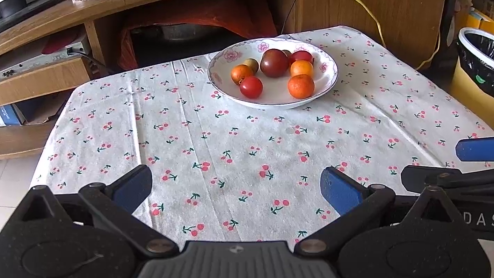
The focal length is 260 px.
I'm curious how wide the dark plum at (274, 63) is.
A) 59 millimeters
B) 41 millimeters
B)
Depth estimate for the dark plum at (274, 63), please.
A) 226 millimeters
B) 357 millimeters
B)
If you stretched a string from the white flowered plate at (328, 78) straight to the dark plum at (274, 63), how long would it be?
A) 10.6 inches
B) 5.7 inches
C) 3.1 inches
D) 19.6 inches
C)
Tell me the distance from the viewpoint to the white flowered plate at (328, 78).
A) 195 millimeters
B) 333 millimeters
B)
